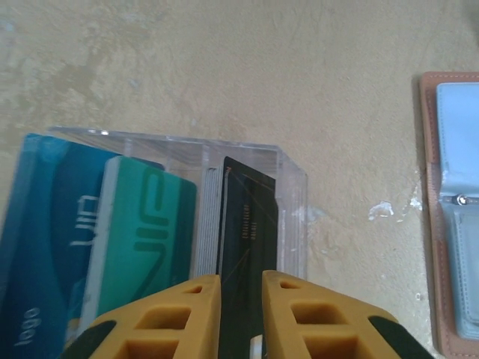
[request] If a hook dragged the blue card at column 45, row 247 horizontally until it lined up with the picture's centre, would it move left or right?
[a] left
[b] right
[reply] [b] right
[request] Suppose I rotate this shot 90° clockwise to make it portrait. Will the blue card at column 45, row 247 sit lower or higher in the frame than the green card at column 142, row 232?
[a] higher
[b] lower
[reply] [a] higher
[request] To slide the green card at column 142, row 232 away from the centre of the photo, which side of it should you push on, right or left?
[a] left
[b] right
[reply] [b] right
